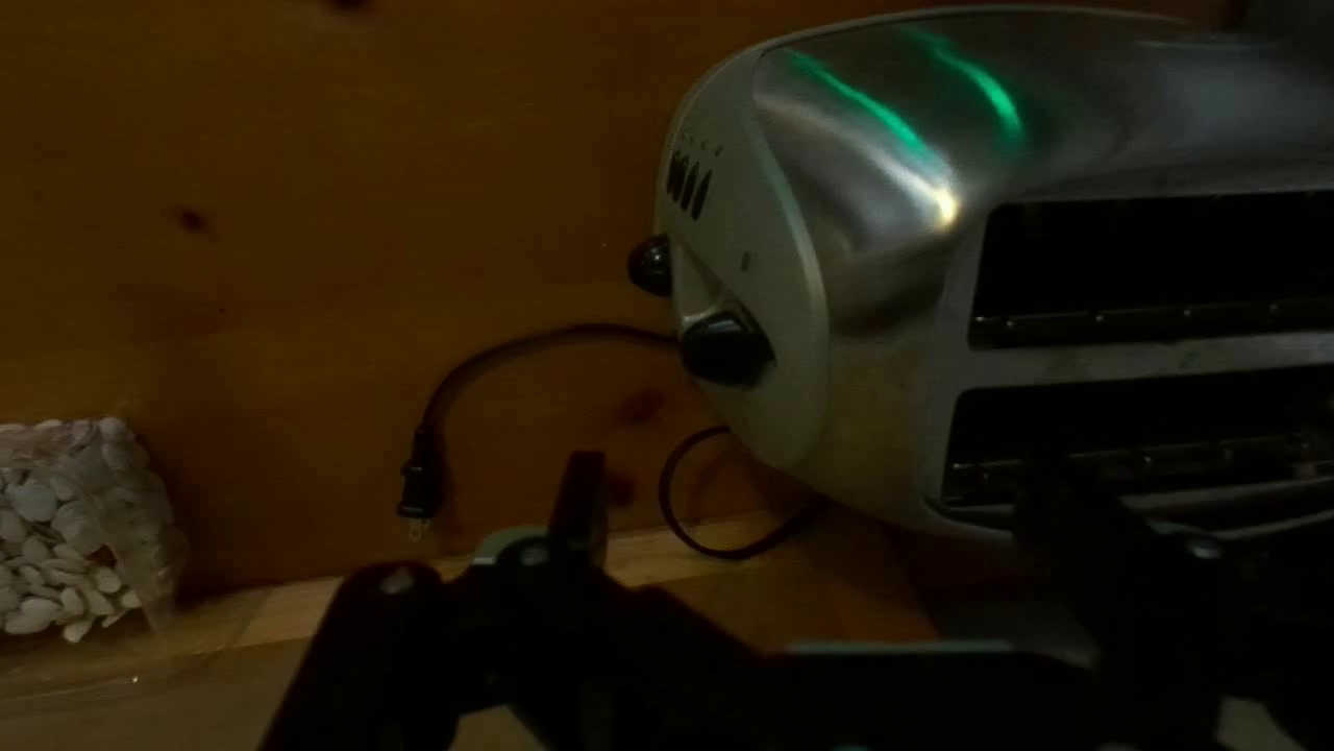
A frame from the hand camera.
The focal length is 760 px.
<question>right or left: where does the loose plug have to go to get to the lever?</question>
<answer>right</answer>
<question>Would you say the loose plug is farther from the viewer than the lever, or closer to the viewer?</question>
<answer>farther</answer>
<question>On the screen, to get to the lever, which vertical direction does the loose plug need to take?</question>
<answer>up</answer>
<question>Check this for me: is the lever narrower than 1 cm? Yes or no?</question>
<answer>no</answer>
